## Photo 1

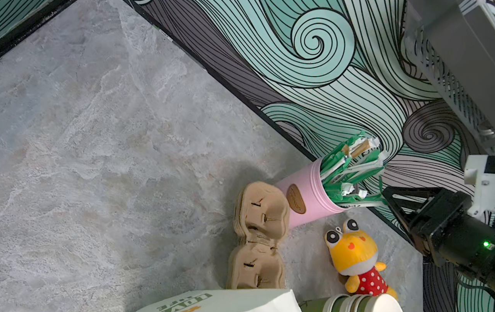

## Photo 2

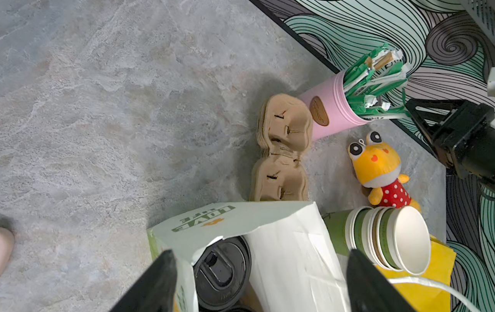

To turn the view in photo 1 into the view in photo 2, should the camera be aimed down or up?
Down
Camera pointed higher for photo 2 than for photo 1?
No
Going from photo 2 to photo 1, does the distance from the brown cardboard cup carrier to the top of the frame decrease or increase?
Increase
